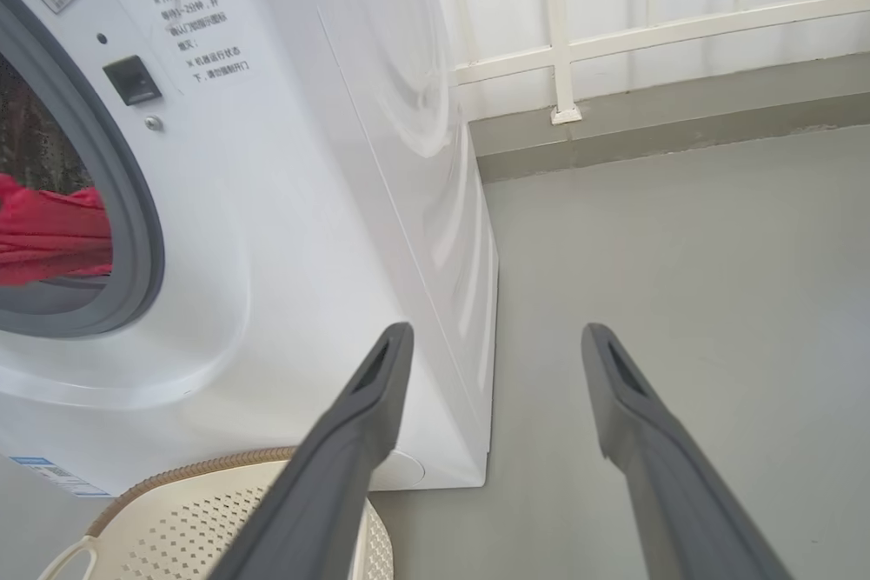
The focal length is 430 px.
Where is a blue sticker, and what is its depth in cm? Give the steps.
Location: (45, 468)
Edges: (21, 456), (99, 498)
Apparent size = √((99 − 21)² + (498 − 456)²) = 89 px
Physical size ≈ 11.2 cm
Distance = focal length × physical size / apparent size = 430 × 11.2 / 89 = 54.1 cm
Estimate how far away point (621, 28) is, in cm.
102.9
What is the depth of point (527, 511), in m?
0.481
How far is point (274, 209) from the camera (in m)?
0.250
